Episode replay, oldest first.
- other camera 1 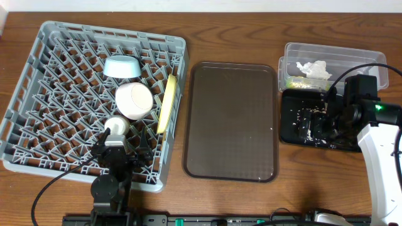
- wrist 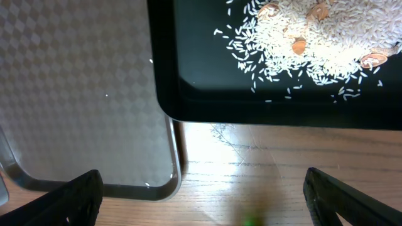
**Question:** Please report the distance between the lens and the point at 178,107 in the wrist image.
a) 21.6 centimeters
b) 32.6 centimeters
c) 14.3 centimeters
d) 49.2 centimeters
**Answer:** a)

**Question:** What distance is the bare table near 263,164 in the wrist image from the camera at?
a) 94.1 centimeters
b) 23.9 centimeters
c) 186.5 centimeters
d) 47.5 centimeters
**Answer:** b)

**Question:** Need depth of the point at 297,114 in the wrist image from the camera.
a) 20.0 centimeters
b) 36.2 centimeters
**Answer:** a)

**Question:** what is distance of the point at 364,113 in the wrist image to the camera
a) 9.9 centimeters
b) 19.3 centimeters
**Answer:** b)

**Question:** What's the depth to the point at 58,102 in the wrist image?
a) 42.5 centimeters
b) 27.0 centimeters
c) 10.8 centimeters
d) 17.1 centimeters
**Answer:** b)

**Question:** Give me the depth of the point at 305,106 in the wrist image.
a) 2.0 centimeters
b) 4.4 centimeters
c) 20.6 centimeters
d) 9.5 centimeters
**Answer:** c)

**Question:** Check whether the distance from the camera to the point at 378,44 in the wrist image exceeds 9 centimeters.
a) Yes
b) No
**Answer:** a)

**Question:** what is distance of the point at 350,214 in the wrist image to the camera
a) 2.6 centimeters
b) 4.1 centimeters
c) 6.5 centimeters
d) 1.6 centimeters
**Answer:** c)

